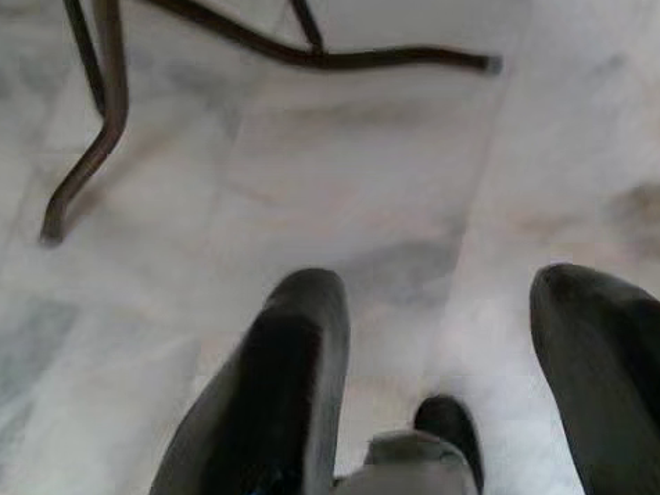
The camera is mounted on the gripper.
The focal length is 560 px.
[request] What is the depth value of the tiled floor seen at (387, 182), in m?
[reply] 0.703 m, roughly.
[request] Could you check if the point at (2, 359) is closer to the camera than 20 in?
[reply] No.
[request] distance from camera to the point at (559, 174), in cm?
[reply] Somewhere near 65.9 cm.
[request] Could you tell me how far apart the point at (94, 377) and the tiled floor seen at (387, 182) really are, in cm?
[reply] They're about 44.6 cm apart.
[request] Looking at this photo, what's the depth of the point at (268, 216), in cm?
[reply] Close to 72.8 cm.
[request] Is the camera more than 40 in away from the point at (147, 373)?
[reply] No.
